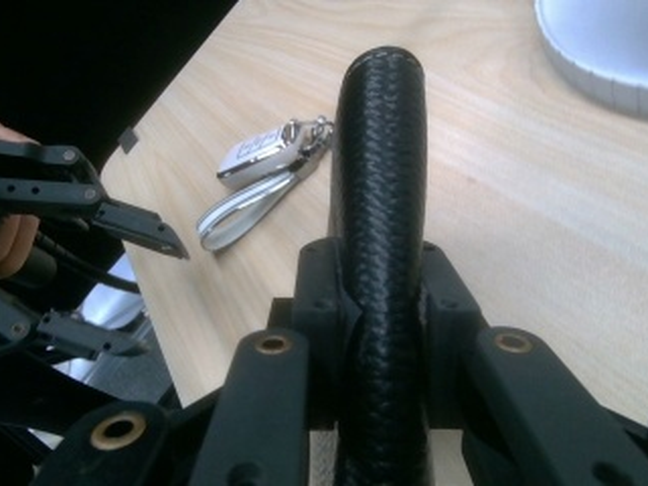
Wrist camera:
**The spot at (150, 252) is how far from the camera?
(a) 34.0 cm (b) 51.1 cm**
(a) 34.0 cm

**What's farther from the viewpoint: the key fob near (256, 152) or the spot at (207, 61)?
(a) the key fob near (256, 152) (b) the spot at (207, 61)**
(b) the spot at (207, 61)

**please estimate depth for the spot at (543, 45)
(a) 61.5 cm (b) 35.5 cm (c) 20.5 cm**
(c) 20.5 cm

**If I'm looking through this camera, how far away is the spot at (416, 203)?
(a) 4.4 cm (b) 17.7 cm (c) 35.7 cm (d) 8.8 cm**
(d) 8.8 cm

